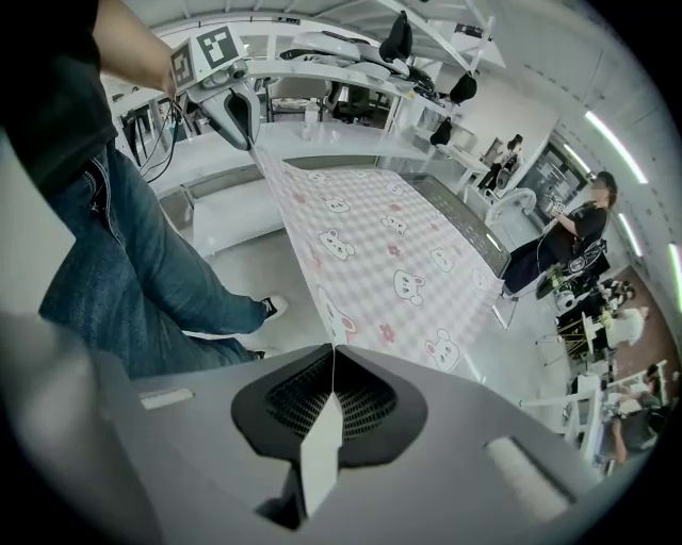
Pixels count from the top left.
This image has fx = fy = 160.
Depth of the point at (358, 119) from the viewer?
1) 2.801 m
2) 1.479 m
2
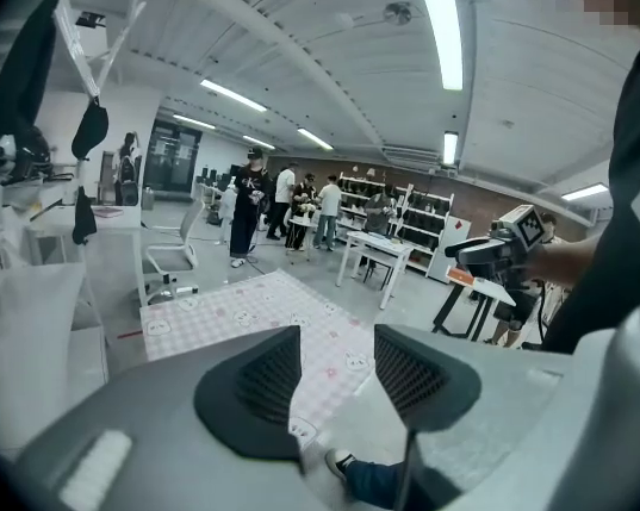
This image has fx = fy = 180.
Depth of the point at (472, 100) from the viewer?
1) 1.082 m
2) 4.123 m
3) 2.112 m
1
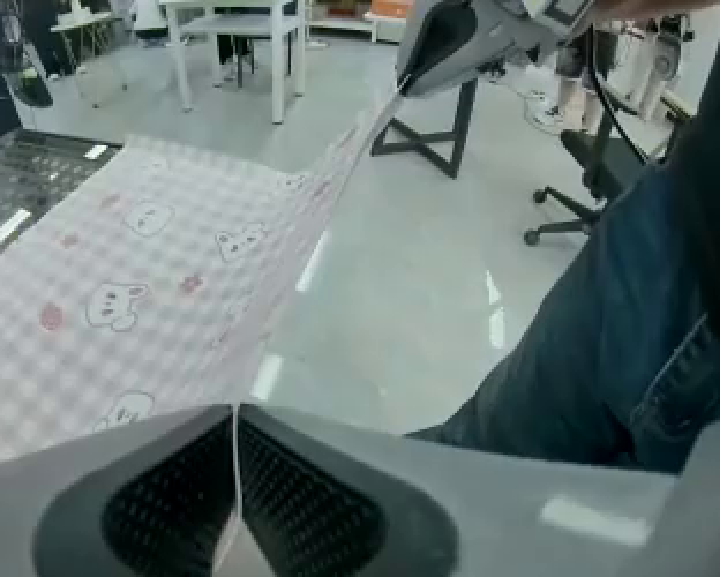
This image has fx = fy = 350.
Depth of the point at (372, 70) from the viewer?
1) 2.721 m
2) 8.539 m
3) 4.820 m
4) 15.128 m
1
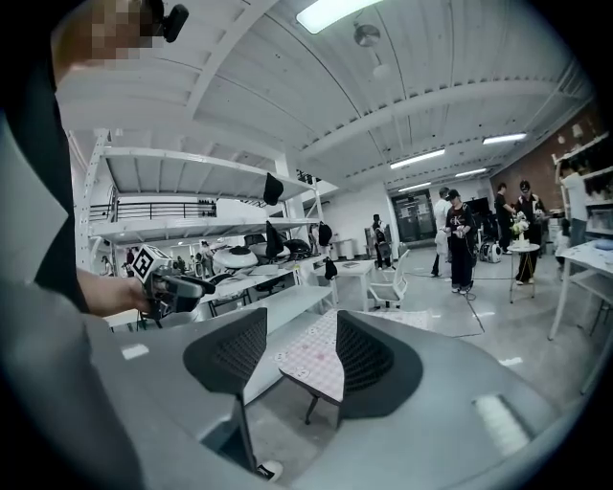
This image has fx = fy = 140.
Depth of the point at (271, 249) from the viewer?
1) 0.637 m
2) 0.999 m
2
